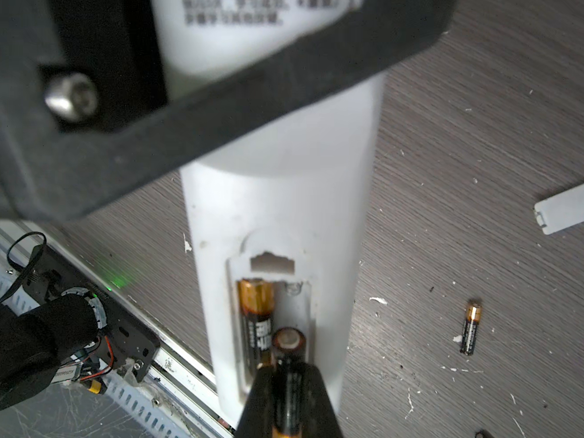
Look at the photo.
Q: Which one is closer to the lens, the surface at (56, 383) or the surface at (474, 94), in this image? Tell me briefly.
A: The surface at (474, 94) is nearer.
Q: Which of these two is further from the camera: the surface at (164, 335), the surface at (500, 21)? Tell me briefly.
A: I think the surface at (164, 335).
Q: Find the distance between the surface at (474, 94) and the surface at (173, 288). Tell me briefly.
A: Approximately 34.4 cm.
